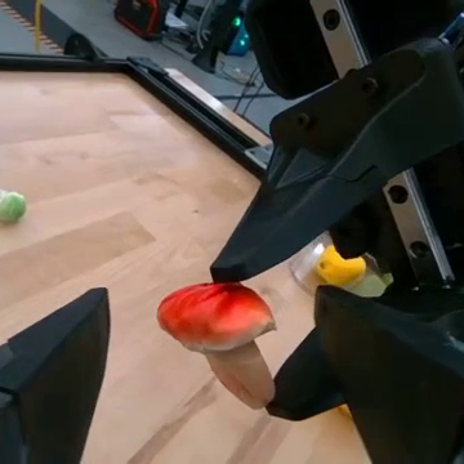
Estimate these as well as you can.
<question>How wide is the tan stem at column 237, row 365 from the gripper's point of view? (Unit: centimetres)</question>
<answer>1.1 centimetres wide.</answer>
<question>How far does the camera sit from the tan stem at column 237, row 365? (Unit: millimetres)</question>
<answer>Around 94 millimetres.</answer>
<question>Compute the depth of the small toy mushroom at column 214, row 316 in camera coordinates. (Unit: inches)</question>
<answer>About 3.5 inches.</answer>
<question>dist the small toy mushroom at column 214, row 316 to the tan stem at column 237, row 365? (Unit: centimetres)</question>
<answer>Looks like 1.4 centimetres.</answer>
